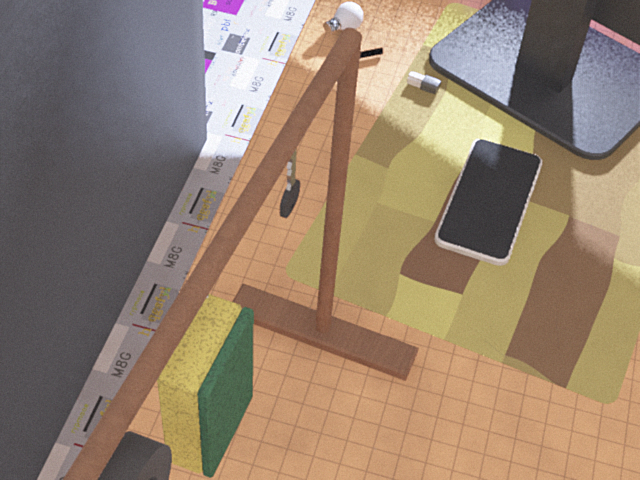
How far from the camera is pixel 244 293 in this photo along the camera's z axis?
92.8 cm

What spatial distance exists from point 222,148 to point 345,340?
1.08 meters

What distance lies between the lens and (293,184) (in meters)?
0.65

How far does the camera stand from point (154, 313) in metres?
1.71

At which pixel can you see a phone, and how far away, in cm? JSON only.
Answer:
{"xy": [489, 202], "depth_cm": 101.4}

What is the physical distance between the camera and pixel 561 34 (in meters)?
1.06

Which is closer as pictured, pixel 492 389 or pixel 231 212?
pixel 231 212

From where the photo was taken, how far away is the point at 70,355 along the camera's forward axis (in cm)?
152.3

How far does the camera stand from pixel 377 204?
1.02m

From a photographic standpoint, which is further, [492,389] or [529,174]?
[529,174]

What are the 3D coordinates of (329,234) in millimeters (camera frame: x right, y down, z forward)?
(7, -4, 808)

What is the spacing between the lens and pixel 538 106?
1097mm

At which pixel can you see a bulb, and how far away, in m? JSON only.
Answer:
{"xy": [344, 18], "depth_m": 1.149}

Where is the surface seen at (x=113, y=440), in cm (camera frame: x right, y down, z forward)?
(-9.1, 8.8, 48.3)

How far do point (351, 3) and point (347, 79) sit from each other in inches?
19.25

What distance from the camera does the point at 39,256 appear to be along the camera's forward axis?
1.32 metres

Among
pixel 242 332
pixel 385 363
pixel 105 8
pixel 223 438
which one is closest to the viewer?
pixel 242 332

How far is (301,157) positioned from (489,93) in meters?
0.21

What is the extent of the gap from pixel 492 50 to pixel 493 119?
0.308 feet
